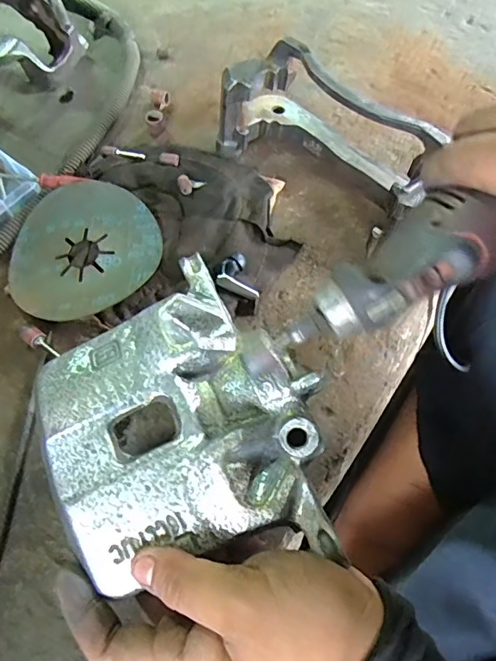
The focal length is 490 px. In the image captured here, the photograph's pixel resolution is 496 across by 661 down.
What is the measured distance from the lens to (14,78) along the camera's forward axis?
17.56 inches

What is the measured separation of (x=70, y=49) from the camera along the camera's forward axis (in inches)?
16.61

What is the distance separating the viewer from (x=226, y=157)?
39.4cm

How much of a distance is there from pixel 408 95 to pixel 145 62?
0.241m

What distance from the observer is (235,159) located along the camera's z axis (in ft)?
1.288

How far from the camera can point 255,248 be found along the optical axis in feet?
1.143

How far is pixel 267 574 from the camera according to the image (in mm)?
188

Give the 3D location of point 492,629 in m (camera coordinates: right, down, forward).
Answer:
(0.135, 0.165, 0.270)

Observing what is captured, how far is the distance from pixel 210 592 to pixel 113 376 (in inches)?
4.20

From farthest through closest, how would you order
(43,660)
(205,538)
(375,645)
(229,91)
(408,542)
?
(408,542), (229,91), (43,660), (205,538), (375,645)

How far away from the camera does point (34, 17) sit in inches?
16.25

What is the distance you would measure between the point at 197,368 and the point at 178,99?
294 millimetres

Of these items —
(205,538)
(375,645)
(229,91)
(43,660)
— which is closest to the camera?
(375,645)

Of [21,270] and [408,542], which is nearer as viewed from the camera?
[21,270]

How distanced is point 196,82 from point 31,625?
1.389ft

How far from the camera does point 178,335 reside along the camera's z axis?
0.792 feet

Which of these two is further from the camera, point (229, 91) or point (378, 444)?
point (378, 444)

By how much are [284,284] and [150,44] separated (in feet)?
0.953

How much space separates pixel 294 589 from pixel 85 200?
0.968ft

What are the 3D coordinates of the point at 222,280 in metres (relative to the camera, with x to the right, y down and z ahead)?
(-0.017, -0.033, 0.323)

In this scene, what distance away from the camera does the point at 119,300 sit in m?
0.324

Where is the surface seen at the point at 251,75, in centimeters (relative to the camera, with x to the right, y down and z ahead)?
(0.3, -18.4, 35.1)

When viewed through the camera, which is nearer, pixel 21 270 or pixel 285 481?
pixel 285 481
